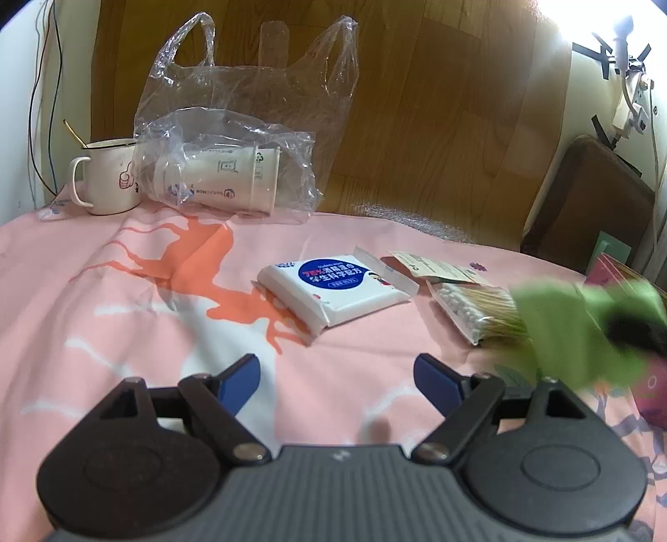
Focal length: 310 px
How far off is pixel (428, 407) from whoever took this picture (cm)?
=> 16.4 centimetres
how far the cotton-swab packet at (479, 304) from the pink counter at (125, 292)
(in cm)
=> 27.0 centimetres
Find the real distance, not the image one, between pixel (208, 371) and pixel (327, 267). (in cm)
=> 13.1 centimetres
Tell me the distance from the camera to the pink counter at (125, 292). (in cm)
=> 18.1 centimetres
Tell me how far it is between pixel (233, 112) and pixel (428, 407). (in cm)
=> 36.4 centimetres
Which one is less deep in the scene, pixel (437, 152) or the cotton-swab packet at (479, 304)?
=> the cotton-swab packet at (479, 304)
